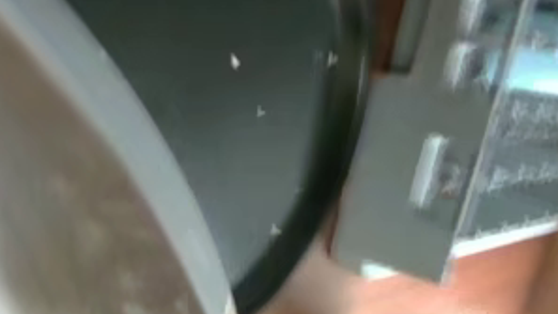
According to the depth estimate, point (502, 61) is 436 millimeters from the camera.
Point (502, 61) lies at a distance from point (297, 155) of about 157 millimeters.
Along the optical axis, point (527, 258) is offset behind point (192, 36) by 519 millimeters.
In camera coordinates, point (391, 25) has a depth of 489 millimeters.
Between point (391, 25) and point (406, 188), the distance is 129 millimeters.
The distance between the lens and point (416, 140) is 475 millimeters.
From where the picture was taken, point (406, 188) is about 479 millimeters away.
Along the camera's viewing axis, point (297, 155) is 448 millimeters out.
